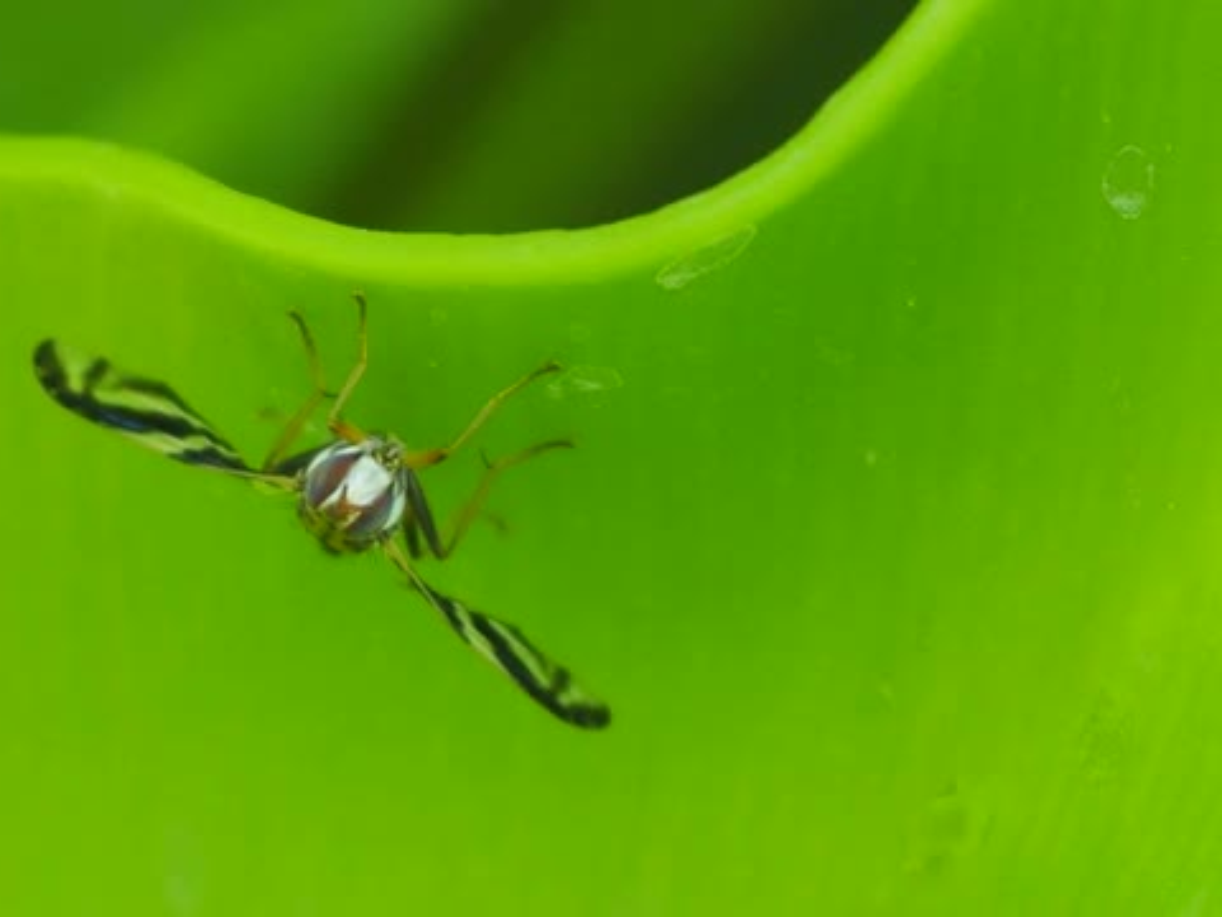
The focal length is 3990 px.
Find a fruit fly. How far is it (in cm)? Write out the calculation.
Pixel: (334, 487)
Edges: (49, 340), (609, 711)
Size in the image = sqrt((609 - 49)^2 + (711 - 340)^2) = 672 px
Physical size ≈ 1.2 cm
Depth = focal length * physical size / size in the image = 3990 * 1.2 / 672 = 7.1 cm
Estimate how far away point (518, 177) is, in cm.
9.2
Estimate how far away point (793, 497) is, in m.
0.07
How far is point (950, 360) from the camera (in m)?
0.07
